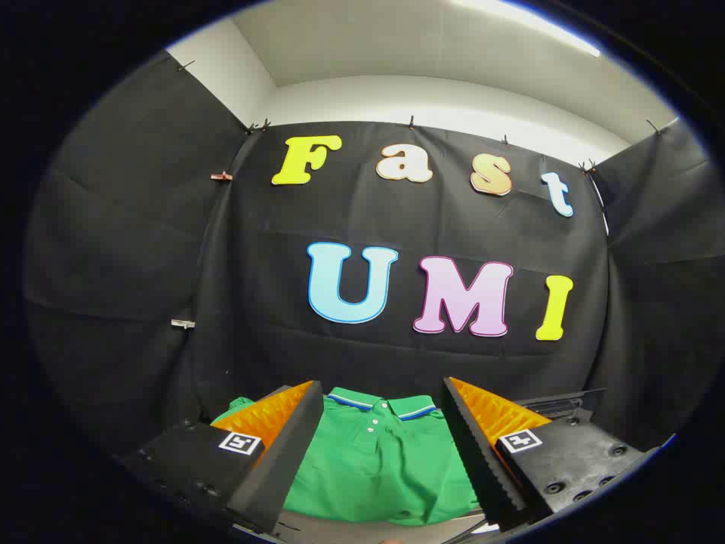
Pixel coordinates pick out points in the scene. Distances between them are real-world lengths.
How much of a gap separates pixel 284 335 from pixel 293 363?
15.3 cm

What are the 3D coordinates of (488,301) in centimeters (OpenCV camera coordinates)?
(54.6, 14.2, 96.8)

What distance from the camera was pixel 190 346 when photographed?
1.064 m

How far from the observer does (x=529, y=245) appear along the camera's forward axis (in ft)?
3.199

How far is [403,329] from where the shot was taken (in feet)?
3.314

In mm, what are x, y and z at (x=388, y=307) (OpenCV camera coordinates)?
(110, 175, 1040)

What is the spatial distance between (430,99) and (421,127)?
15.08 inches

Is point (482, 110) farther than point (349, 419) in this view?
Yes

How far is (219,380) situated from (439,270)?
4.335 feet

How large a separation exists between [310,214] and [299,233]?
4.88 inches

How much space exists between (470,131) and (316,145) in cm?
91.3

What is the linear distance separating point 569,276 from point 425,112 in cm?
137.2

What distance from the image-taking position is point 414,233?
107.9cm

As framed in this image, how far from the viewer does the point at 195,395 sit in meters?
0.976

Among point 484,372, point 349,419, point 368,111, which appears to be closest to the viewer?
point 349,419

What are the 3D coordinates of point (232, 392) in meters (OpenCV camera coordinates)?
(-0.747, 0.748, 1.084)

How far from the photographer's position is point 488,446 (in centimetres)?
6.3

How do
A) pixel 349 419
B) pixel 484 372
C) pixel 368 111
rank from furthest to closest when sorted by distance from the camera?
1. pixel 368 111
2. pixel 484 372
3. pixel 349 419

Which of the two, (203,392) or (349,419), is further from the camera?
(203,392)

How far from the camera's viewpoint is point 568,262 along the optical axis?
36.26 inches

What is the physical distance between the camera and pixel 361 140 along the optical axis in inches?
48.15

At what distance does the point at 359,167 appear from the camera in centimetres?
118.7

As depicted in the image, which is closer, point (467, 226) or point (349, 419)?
point (349, 419)
